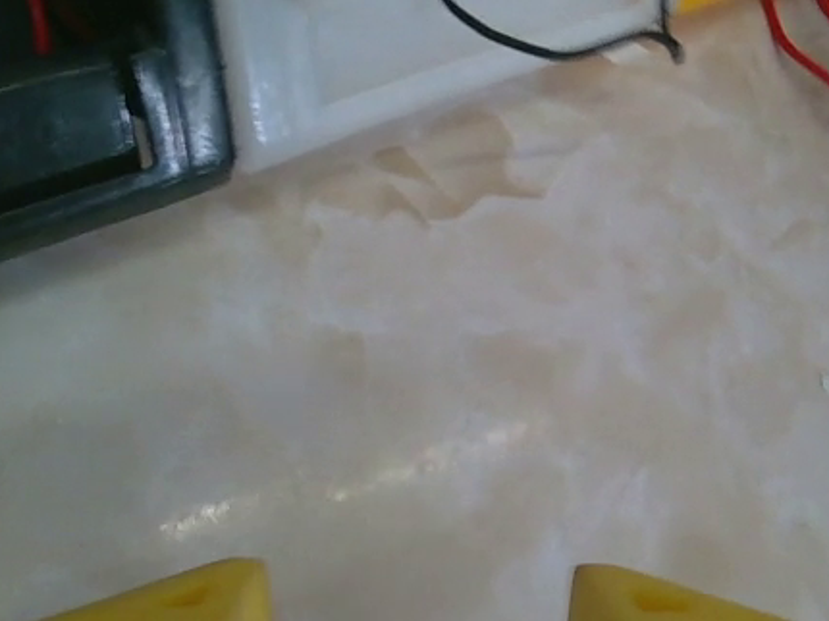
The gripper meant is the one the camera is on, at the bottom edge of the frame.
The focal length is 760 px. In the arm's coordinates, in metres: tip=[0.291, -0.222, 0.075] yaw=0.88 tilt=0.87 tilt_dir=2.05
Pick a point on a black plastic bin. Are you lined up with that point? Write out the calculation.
Black plastic bin: at (22, 151)
Spot straight below the gripper: (288, 590)
Gap right in the picture ≈ -0.054 m
Gap up in the picture ≈ 0.062 m
Picture right, in the arm's axes = (cos(yaw), sin(yaw)) = (cos(0.88), sin(0.88)) = (0.637, 0.771)
Picture up, in the arm's axes = (-sin(yaw), cos(yaw)) = (-0.771, 0.637)
Move = gap right × picture right + gap up × picture up = -0.054 × (0.637, 0.771) + 0.062 × (-0.771, 0.637) = (-0.082, -0.002) m
Target = tip + move = (0.291, -0.222) + (-0.082, -0.002) = (0.209, -0.224) m
Distance to move = √((-0.082)² + (-0.002)²) = 0.082 m
Lined up (within 0.02 m)? 0.082 ≥ 0.02, so no
